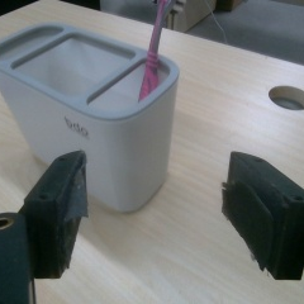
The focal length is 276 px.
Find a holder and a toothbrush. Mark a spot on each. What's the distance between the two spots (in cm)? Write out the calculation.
Holder: at (81, 119), depth ≈ 16.8 cm
Toothbrush: at (153, 57), depth ≈ 19.2 cm
Offset in the image plane ≈ 6.5 cm
Depth offset = 19.2 - 16.8 = 2.4 cm
Distance = √(offset in the image plane² + depth offset²) = √(6.5² + 2.4²) = 6.9 cm
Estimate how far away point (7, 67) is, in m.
0.196
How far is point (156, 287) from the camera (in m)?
0.201
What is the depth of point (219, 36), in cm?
186.2
